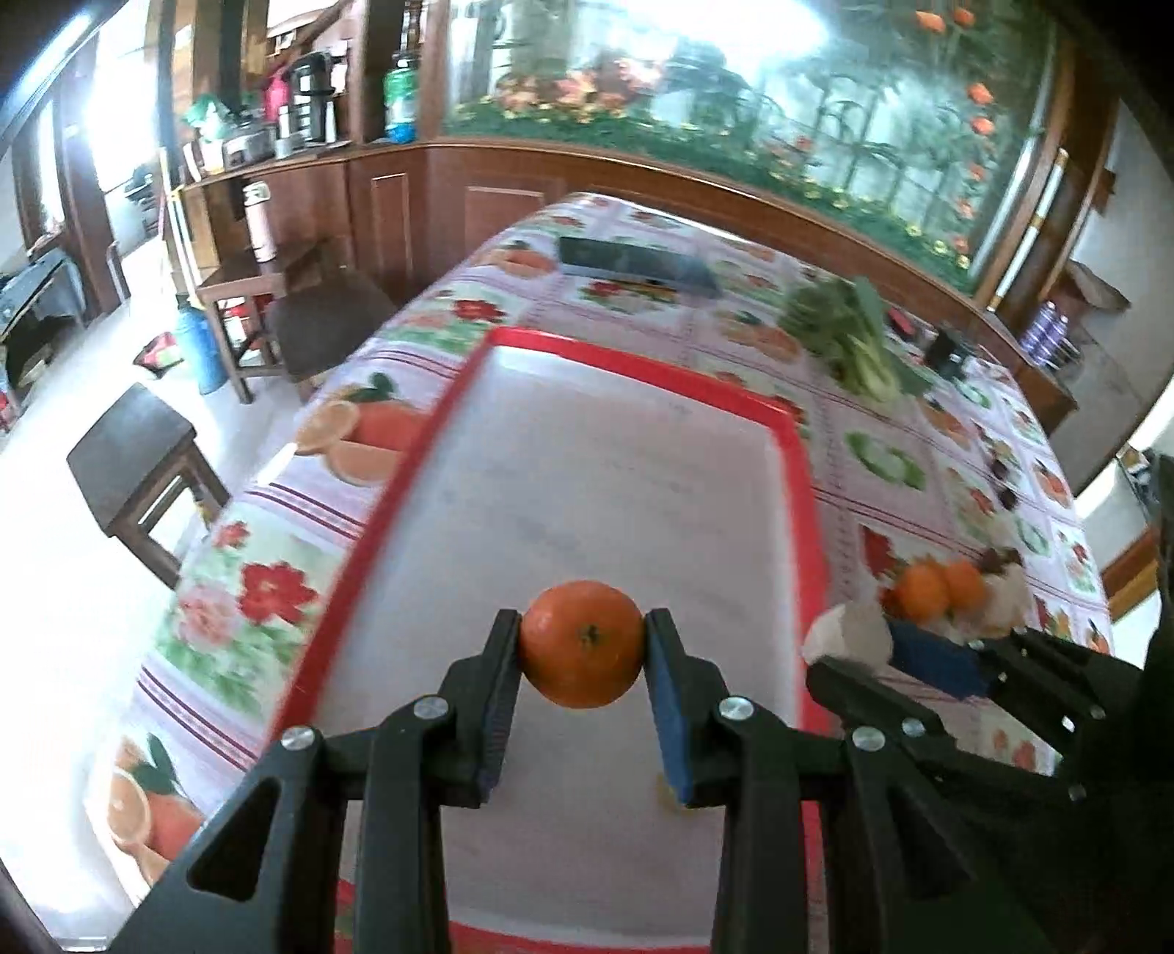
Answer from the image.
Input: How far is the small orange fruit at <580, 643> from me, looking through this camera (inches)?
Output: 4
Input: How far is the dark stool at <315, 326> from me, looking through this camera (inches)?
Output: 30
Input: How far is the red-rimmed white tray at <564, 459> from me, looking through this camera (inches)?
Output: 10
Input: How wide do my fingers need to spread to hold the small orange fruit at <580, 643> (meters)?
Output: 0.03
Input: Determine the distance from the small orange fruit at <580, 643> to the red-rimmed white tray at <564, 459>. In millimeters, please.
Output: 155
